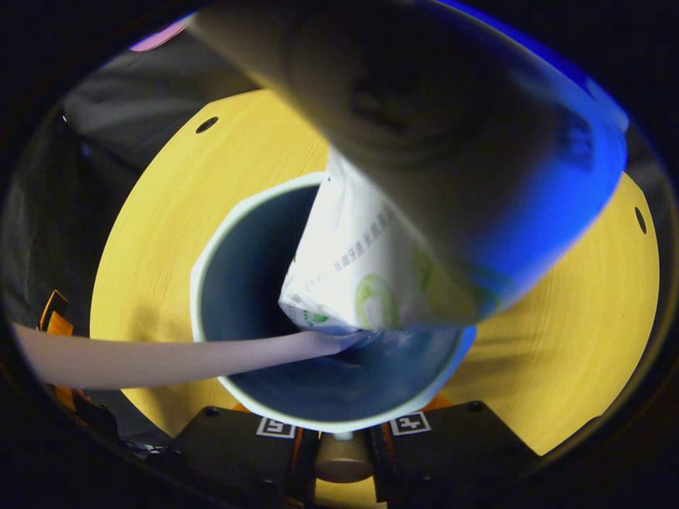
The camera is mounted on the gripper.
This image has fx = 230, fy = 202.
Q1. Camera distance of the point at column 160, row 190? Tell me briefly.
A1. Close to 12.1 inches.

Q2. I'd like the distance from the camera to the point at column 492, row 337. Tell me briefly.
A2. Close to 5.6 inches.

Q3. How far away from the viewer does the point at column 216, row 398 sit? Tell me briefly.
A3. 6.7 inches, roughly.

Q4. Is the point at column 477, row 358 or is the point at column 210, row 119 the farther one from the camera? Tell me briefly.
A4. The point at column 210, row 119, I'd say.

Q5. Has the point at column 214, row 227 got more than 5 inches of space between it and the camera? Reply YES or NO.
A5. YES.

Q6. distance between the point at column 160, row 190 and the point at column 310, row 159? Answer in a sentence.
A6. I'd say 12.1 inches.

